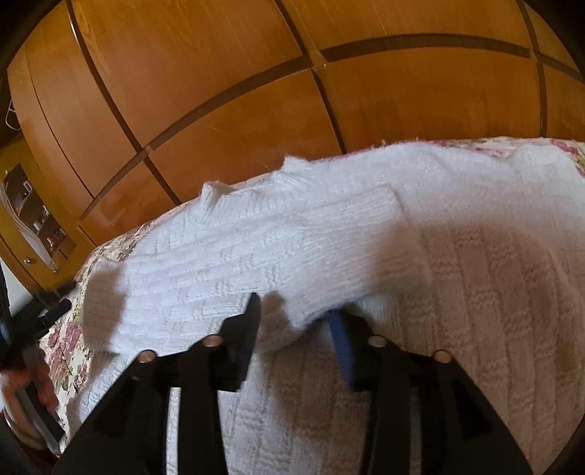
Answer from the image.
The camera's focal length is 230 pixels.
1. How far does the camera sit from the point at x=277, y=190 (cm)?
21.4 centimeters
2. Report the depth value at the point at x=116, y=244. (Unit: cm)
45.0 centimeters
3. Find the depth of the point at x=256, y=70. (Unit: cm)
23.8 centimeters
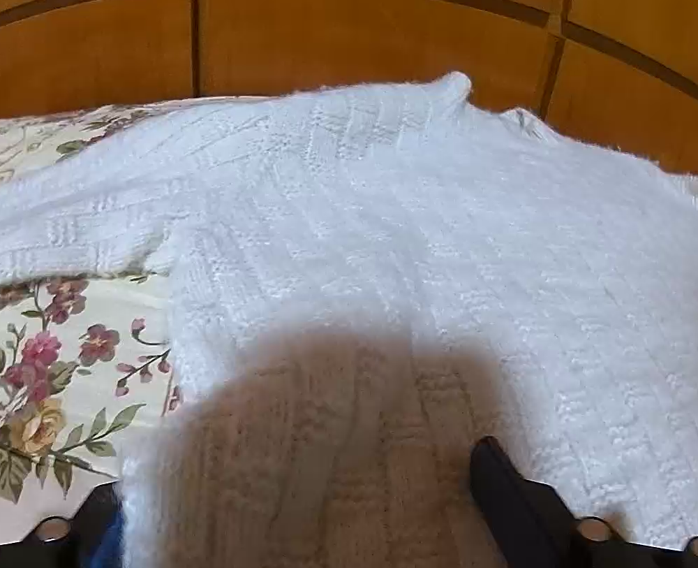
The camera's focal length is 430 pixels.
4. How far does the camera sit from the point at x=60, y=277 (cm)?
15.8 centimeters
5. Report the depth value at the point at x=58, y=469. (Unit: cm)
9.3 centimeters
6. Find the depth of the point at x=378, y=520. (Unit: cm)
9.1 centimeters
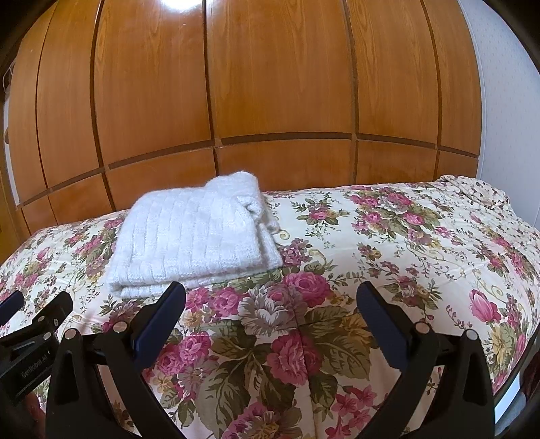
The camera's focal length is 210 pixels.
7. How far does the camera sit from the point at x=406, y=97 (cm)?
45.0 centimeters
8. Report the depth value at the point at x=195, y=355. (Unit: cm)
14.8 centimeters
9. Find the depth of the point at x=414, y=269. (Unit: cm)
22.5 centimeters
